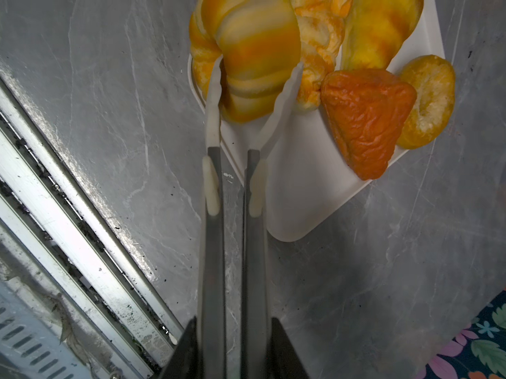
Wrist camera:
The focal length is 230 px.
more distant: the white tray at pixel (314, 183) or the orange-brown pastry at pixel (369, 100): white tray
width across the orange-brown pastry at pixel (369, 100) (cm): 8.4
